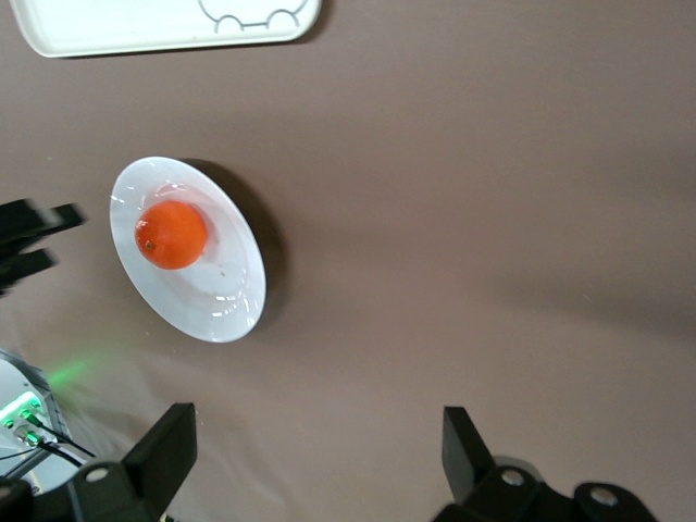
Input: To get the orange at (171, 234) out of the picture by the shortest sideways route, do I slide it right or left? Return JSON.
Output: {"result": "left"}
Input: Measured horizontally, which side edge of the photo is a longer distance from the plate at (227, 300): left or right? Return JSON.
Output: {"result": "right"}
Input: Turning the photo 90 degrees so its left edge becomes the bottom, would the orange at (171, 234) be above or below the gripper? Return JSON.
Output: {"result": "below"}
